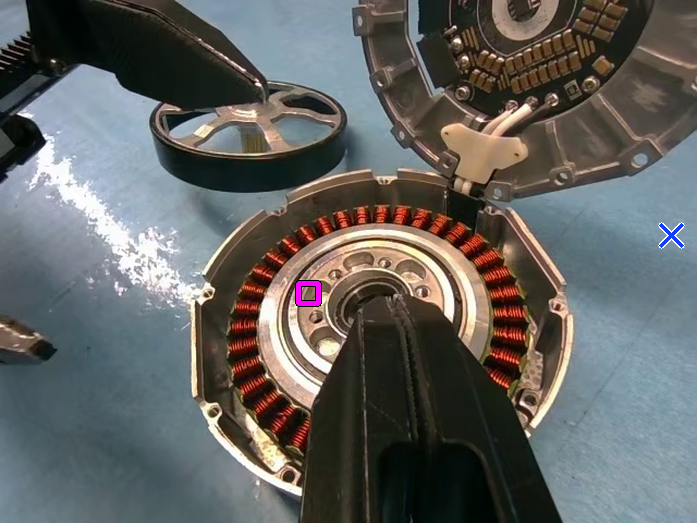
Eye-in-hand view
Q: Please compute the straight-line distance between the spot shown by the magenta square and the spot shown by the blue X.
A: 12.9 cm
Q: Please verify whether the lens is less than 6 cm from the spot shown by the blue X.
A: no
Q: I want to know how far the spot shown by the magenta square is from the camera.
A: 12.4 cm
